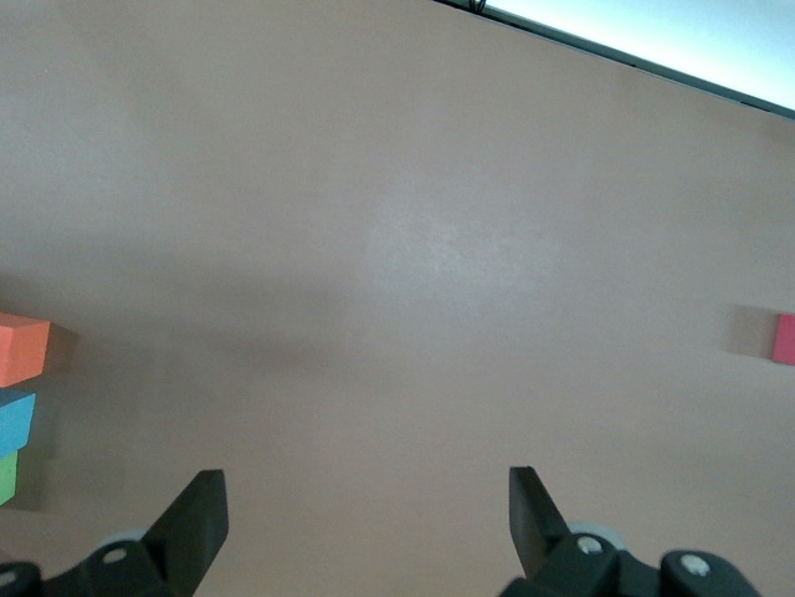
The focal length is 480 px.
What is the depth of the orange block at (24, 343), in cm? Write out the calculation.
Actual size ~ 6.4 cm
Endpoints: (24, 317), (24, 379)
Apparent size = 379 - 317 = 62 px
Distance from the camera = focal length * actual size / apparent size = 480 * 6.4 / 62 = 49.5 cm
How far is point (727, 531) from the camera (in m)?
0.609
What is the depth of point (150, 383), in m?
0.532
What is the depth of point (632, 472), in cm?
59.2
